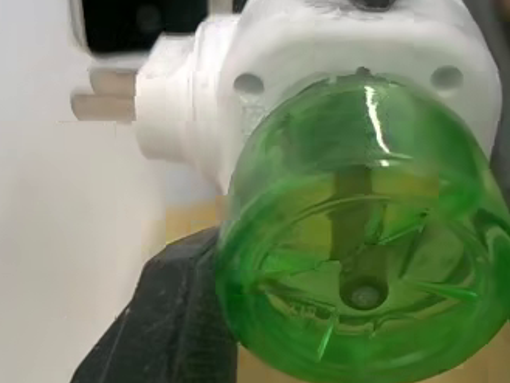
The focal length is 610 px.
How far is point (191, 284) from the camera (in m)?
0.078
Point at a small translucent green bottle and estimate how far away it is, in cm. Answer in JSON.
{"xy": [371, 261], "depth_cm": 8.2}
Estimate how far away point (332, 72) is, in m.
0.103
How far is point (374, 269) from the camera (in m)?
0.083
